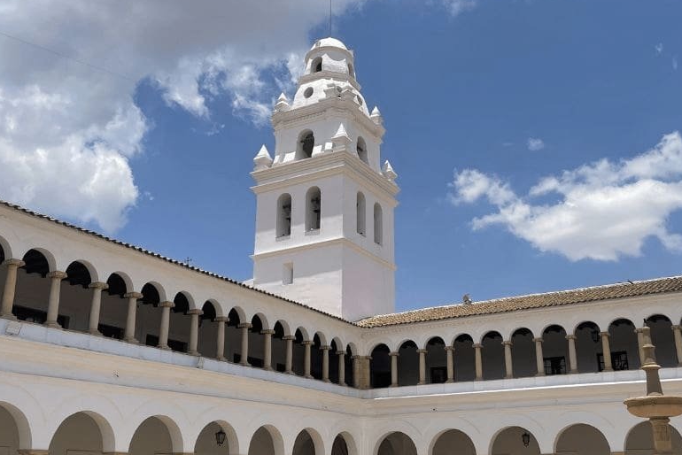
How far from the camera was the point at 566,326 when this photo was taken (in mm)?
22372

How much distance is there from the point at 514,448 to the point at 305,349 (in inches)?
328

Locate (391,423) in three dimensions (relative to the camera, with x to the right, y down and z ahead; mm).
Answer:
(1744, 6705, 24132)

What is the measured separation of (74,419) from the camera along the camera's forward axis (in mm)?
18398

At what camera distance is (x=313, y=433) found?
22.2 metres

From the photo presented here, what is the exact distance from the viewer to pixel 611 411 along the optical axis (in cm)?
2054

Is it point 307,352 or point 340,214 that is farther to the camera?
point 340,214

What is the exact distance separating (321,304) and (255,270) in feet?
13.1

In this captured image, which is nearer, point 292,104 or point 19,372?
point 19,372

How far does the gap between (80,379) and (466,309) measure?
14.1 meters

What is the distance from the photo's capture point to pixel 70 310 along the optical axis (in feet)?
61.6

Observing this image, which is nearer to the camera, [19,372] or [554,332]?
[19,372]

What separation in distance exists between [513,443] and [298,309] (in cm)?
909

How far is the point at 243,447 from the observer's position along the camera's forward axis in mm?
19256

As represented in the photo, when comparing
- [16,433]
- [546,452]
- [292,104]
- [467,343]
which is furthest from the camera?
[292,104]

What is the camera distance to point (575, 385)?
2100cm

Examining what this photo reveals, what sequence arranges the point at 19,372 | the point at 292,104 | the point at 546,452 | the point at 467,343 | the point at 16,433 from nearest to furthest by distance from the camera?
the point at 19,372 → the point at 16,433 → the point at 546,452 → the point at 467,343 → the point at 292,104

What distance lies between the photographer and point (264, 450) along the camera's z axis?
2401 centimetres

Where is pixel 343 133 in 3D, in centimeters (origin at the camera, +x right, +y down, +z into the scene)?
(11, -382, 2912)

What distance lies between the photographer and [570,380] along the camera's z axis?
21.4m

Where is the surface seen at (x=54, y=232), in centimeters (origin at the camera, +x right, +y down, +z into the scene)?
(-619, 11, 1587)

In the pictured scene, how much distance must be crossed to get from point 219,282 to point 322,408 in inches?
229

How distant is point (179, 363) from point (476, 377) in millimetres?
10738
